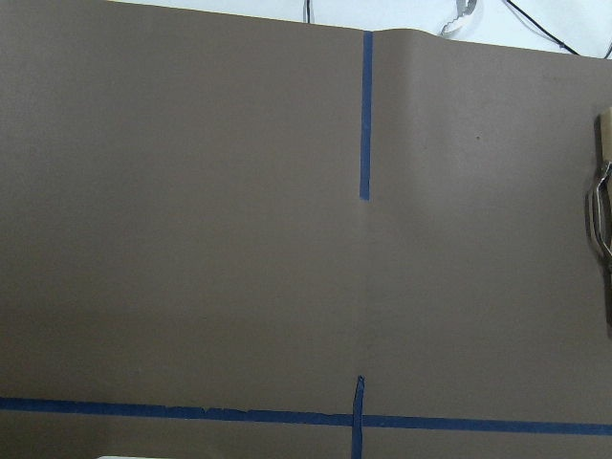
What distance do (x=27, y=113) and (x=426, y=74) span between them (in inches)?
16.08

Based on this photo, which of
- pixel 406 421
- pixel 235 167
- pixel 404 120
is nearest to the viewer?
pixel 406 421

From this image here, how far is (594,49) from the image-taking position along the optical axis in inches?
24.75

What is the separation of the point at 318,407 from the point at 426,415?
0.098 metres

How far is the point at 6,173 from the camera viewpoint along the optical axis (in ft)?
1.358

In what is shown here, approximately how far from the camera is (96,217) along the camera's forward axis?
413mm

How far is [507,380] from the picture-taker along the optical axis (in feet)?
1.362

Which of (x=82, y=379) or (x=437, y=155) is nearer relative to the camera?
(x=82, y=379)

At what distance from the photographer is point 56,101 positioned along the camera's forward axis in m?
0.435

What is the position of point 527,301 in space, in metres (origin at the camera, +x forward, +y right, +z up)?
(0.435, 0.216, -0.068)

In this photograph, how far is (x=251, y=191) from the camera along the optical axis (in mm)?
433

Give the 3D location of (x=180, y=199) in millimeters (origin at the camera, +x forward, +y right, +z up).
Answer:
(425, -120, 31)

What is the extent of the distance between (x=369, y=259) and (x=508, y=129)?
0.213 metres

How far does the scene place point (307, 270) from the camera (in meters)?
0.421

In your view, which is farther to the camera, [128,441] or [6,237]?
[6,237]

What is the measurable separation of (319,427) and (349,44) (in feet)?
1.272

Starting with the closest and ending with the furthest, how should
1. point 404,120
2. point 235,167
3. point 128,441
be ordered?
point 128,441 → point 235,167 → point 404,120

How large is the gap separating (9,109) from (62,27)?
102 mm

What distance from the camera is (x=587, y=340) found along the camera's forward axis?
0.431m

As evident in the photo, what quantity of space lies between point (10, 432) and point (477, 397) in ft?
1.327

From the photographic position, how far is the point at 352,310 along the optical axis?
16.38 inches

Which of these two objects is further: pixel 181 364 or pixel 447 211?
pixel 447 211

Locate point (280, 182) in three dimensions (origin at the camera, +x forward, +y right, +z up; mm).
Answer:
(439, -25, 49)
